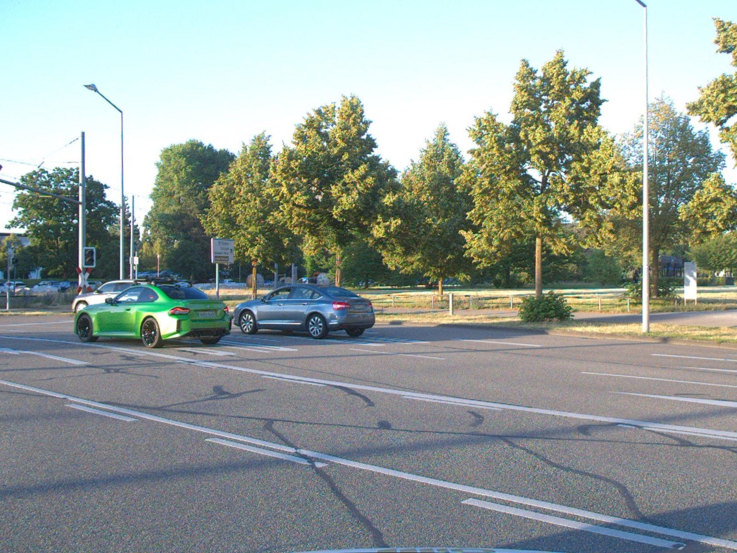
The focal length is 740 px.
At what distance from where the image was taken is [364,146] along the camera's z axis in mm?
33839

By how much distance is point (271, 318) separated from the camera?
2183cm

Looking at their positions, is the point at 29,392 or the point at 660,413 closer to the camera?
the point at 660,413

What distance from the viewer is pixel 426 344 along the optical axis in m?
19.0

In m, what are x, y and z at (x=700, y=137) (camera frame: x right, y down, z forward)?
(14.09, -5.62, 30.98)

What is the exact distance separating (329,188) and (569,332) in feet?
44.4

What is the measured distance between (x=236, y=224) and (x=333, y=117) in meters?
15.6

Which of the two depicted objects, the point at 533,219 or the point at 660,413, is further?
the point at 533,219

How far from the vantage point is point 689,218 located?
2135 cm

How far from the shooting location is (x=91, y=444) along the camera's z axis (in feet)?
22.8

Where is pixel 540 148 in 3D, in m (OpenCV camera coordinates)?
(5.71, -4.06, 24.47)

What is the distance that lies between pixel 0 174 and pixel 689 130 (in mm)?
30057

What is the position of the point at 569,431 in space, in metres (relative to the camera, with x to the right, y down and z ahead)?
(2.11, 1.55, 7.76)

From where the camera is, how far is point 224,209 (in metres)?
47.4

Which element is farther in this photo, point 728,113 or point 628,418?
point 728,113

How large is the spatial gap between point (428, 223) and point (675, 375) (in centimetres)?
2109

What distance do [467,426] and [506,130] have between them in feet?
67.5

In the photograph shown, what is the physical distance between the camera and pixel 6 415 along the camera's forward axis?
844 cm

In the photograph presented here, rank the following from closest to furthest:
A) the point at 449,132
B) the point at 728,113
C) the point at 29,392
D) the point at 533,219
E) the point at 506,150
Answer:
1. the point at 29,392
2. the point at 728,113
3. the point at 533,219
4. the point at 506,150
5. the point at 449,132

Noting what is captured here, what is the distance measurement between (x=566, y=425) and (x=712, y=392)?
3733 millimetres

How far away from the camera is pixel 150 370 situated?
42.5 feet

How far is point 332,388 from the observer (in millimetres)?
10788

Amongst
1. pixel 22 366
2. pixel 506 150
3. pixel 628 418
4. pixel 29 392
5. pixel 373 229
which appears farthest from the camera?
pixel 373 229
